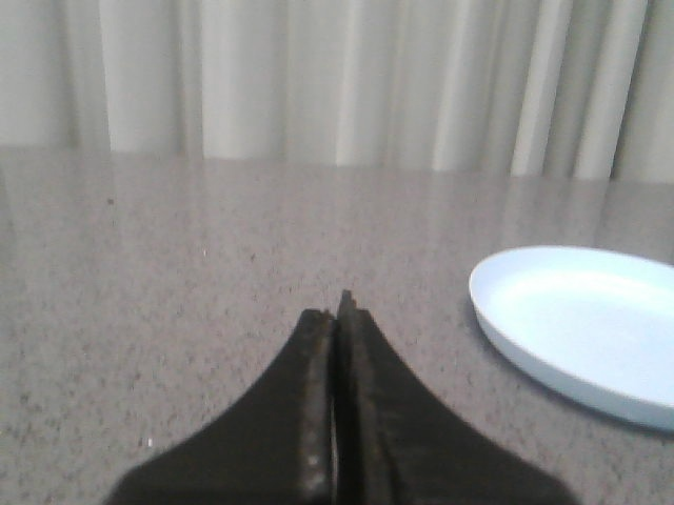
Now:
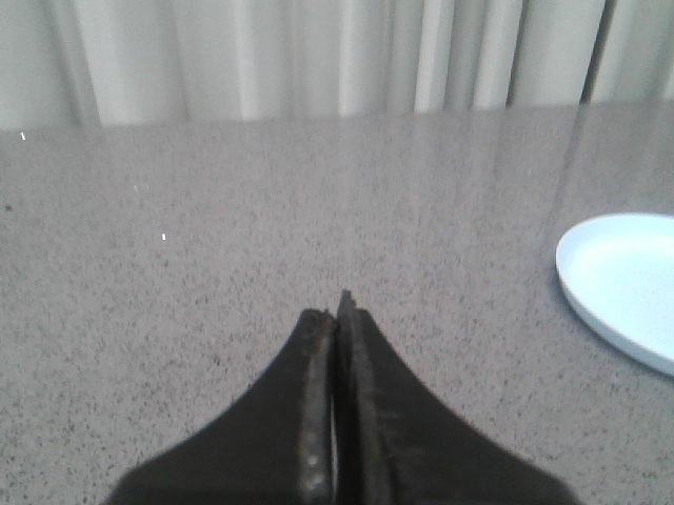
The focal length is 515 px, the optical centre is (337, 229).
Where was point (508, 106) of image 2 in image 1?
[611, 184]
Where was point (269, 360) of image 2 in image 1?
hidden
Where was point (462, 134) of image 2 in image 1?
[563, 199]
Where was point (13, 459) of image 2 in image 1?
[73, 395]
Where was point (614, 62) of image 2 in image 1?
out of view
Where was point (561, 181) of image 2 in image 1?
out of view
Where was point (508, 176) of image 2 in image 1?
[619, 235]
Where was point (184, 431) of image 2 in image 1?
hidden
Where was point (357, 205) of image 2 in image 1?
[452, 240]
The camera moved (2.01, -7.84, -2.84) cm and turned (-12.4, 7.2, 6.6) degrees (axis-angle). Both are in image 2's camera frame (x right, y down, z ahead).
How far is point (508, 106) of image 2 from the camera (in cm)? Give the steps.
Match in image 1: (611, 184)
Lens distortion: small
Corrected for the turn = (611, 184) rotated by (12.4, -7.2, -6.6) degrees = (531, 46)
Disparity in y = 46 - 106 = -60 px
Pixels from centre = 46 - 229 = -183 px
Depth = (focal length × move down - pixels from centre × move ahead) / disparity = (515 × (-7.84) - (-183) × (-2.84)) / (-60) = (-4037.6 - 519.72) / (-60) = -4557.32 / (-60) = 76.0 cm
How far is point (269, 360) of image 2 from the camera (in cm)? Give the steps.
Match in image 1: hidden, so can't triangulate
Depth ≈ 32.8 cm
